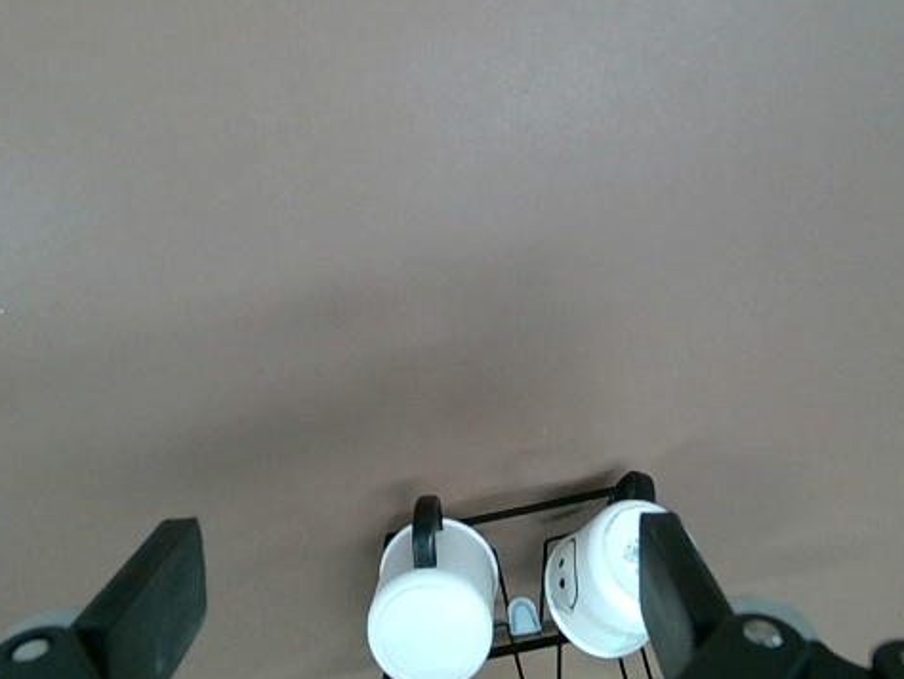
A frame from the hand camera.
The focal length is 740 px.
the cup at column 431, row 609 forward offset from the jaw tips along the approach axis ... 0.293 meters
Image vertical correction to aim the gripper at the cup at column 431, row 609 ... Down
